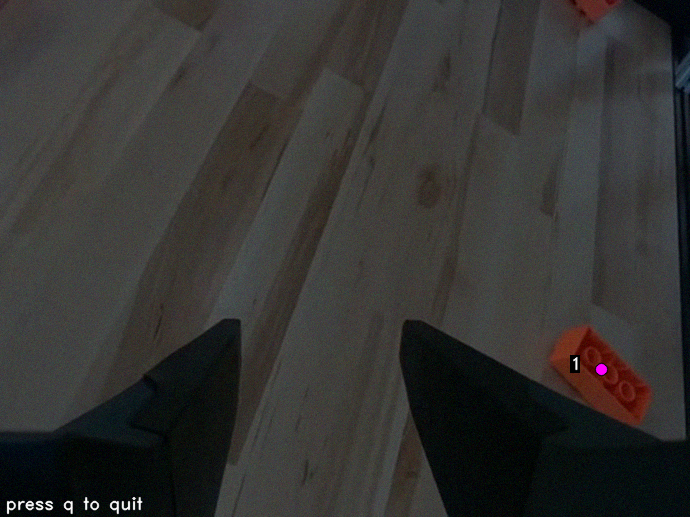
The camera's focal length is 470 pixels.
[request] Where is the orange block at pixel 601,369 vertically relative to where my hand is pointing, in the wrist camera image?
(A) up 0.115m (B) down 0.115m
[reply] B
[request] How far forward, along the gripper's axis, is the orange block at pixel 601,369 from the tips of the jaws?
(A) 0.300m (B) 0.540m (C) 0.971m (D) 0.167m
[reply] D
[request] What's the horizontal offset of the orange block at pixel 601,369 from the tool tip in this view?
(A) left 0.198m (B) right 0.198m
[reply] B
